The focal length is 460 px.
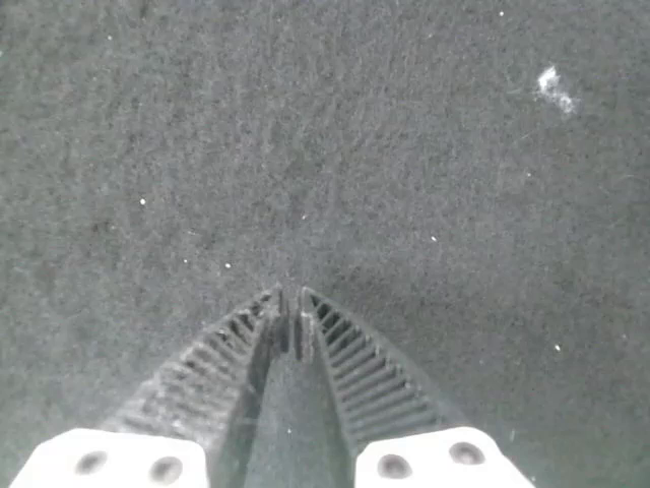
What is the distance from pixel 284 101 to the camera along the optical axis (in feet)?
0.441

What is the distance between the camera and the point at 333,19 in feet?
0.454

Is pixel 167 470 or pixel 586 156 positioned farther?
pixel 586 156

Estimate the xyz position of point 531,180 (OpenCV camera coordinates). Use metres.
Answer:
(0.059, -0.016, 0.130)

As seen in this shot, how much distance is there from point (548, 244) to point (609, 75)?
0.053m

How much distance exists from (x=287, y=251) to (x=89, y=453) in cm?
7.0

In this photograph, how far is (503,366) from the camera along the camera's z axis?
0.128 m

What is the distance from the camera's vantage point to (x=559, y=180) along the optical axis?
130 millimetres

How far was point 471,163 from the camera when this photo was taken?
0.429 feet

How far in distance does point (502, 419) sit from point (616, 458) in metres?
0.033

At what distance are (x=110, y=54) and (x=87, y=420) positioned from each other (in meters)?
0.106

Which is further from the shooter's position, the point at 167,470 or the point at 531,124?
the point at 531,124

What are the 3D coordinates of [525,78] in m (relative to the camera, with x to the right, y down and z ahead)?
(0.060, -0.046, 0.135)

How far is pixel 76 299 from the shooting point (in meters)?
0.133

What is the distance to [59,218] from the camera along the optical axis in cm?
13.5

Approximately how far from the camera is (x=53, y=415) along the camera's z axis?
0.131 meters

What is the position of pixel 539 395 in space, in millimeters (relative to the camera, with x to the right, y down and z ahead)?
(60, 44, 127)

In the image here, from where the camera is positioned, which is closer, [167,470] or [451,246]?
[167,470]

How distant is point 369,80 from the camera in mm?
134

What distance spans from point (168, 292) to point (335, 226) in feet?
0.169

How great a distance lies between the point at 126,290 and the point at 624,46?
161 millimetres
